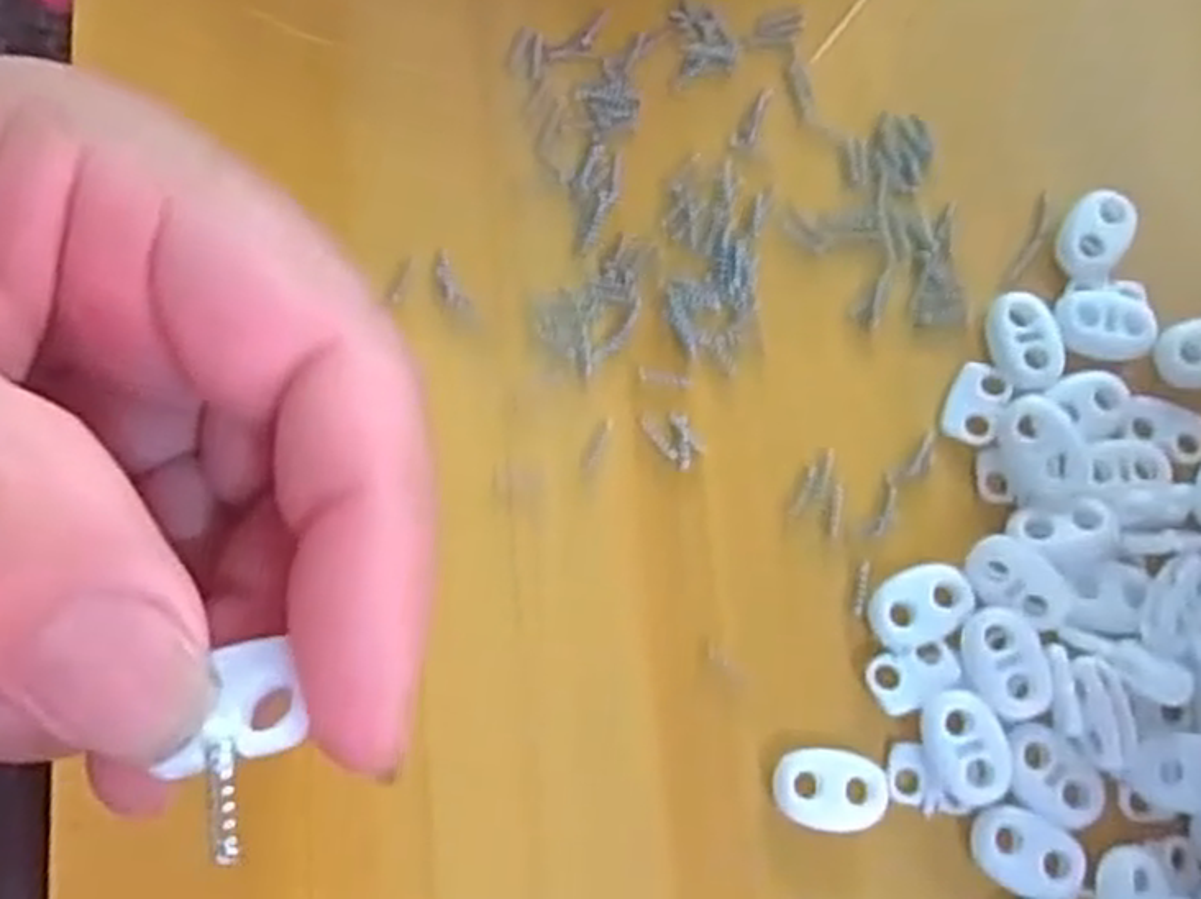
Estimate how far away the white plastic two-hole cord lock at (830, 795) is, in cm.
23.6
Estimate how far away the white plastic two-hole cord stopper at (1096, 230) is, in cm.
27.1
